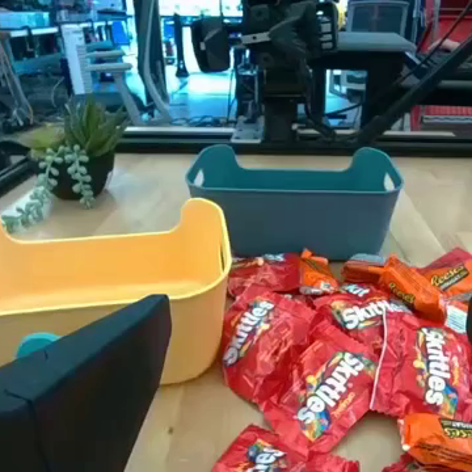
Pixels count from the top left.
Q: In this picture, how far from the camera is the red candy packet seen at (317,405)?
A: 25.3cm
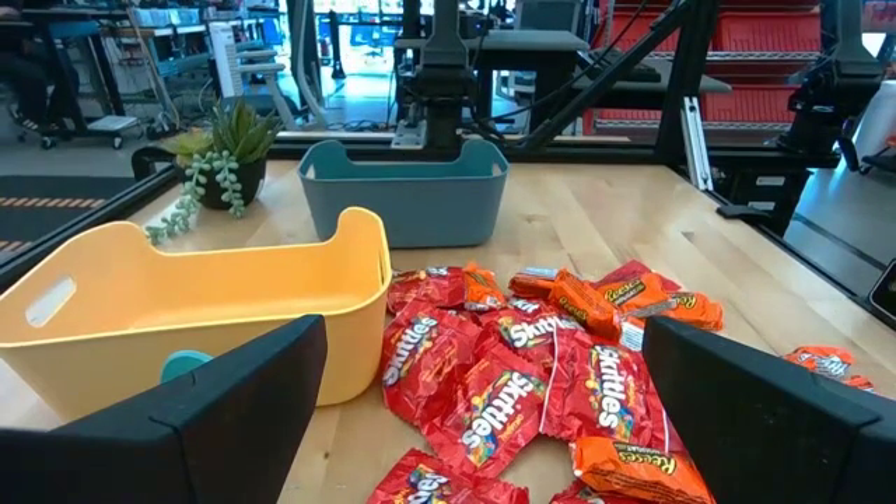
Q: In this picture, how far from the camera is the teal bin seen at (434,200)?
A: 42.6cm
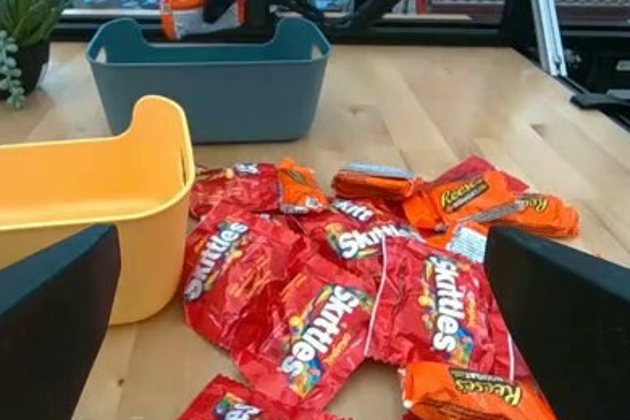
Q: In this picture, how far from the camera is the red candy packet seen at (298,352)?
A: 25.3cm
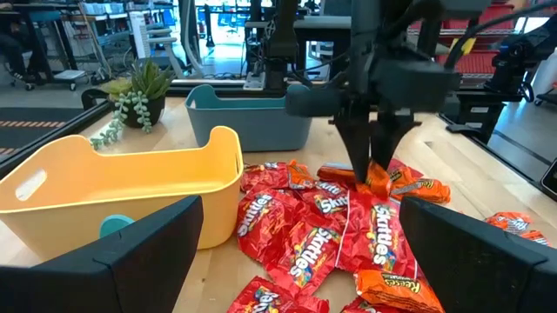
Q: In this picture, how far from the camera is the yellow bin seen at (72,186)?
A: 32.0cm
